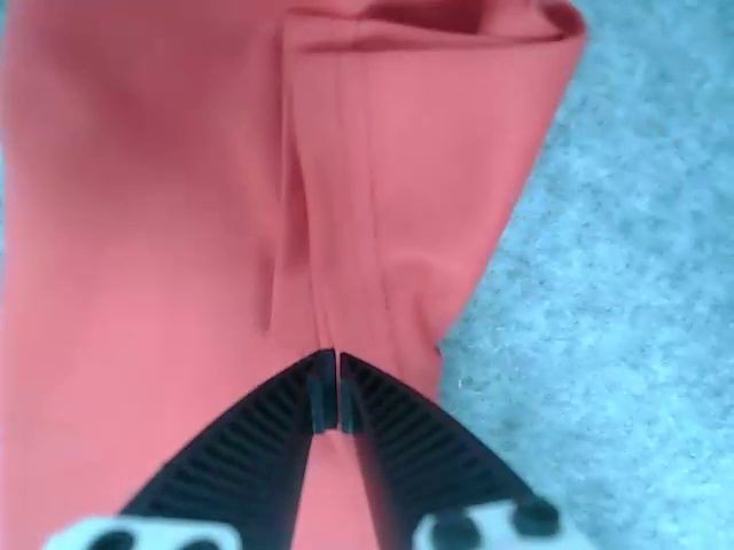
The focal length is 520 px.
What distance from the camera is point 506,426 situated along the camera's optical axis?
0.196 m

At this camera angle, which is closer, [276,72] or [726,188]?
[276,72]

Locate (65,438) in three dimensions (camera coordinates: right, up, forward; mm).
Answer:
(-105, -57, 182)

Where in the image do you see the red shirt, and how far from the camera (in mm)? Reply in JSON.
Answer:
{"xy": [172, 228], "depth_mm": 152}

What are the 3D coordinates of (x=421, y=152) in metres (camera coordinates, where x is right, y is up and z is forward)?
(0.015, 0.034, 0.142)

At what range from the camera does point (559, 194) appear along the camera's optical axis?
0.522 feet

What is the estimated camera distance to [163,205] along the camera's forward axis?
149 mm

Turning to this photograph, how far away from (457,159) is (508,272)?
4.7cm

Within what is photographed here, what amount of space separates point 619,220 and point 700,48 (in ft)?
0.168

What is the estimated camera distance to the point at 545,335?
18.0 centimetres

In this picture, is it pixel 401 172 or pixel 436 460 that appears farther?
pixel 401 172

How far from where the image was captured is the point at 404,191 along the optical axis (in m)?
0.147

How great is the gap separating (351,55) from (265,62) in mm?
22

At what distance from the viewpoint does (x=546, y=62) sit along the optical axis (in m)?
0.133

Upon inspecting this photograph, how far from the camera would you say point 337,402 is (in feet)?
0.412

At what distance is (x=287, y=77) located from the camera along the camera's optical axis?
5.36 inches

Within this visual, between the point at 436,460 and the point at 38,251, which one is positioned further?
the point at 38,251

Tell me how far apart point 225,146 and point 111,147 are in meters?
0.031
